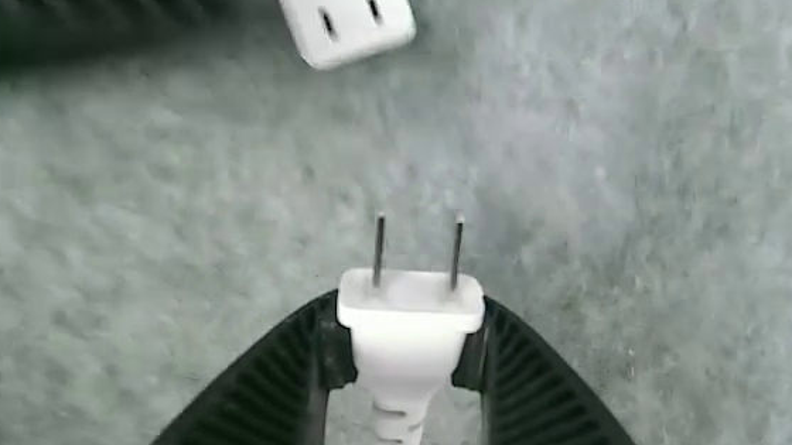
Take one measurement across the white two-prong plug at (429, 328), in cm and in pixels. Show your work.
Physical size ≈ 2.6 cm
Endpoints: (353, 350), (483, 314)
Size in pixels = sqrt((483 - 353)^2 + (350 - 314)^2) = 135 px
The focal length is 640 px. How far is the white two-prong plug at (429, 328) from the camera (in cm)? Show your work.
Depth = focal length * physical size / size in pixels = 640 * 2.6 / 135 = 12.3 cm
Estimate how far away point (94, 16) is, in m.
0.17
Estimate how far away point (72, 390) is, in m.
0.20
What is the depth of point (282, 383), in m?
0.10
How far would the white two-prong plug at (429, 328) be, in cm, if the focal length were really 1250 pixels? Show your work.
Depth = focal length * physical size / size in pixels = 1250 * 2.6 / 135 = 24.1 cm
